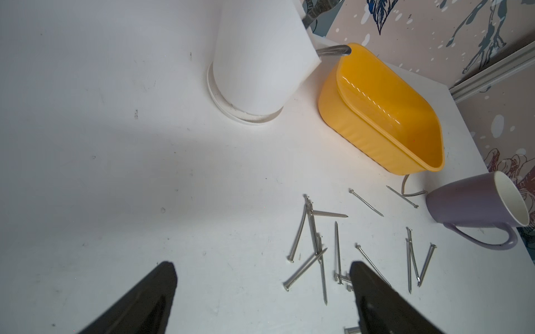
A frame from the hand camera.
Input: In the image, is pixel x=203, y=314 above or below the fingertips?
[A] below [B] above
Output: [A] below
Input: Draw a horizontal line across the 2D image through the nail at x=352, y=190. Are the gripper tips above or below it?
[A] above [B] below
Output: [B] below
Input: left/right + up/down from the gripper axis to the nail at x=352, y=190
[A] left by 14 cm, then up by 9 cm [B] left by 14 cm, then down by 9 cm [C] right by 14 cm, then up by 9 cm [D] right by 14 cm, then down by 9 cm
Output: [D] right by 14 cm, then down by 9 cm
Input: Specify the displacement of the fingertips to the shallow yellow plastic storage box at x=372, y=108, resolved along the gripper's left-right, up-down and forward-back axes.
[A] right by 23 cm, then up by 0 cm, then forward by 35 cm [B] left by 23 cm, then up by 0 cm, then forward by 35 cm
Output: [A] right by 23 cm, then up by 0 cm, then forward by 35 cm
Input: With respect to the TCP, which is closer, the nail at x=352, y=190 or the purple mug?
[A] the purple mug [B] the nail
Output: [B] the nail
